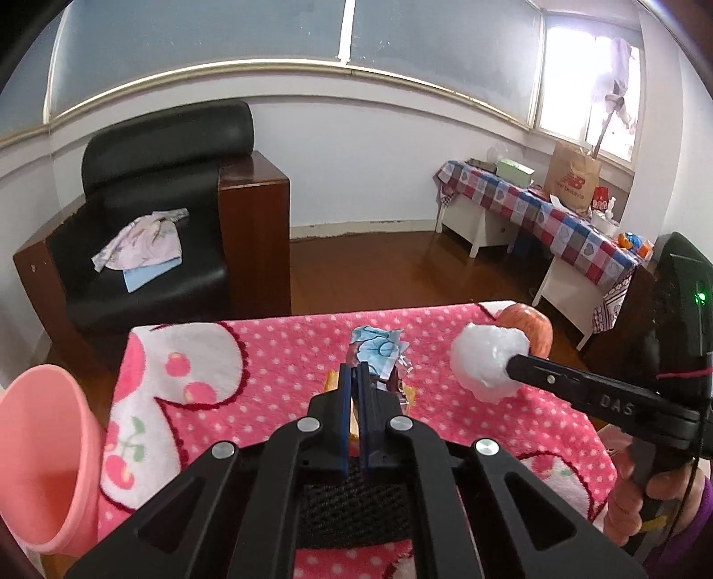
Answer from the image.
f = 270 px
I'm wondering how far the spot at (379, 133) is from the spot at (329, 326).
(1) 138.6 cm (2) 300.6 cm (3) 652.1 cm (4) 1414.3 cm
(1)
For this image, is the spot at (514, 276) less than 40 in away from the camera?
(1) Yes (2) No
(2)
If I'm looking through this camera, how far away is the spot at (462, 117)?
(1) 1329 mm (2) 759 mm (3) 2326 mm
(1)
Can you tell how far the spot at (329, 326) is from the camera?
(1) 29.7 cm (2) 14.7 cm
(1)
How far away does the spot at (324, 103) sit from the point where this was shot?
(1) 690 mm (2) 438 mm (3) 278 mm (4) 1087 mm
(4)
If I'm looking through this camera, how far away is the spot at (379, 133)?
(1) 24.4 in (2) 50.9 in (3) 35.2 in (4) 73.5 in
(2)
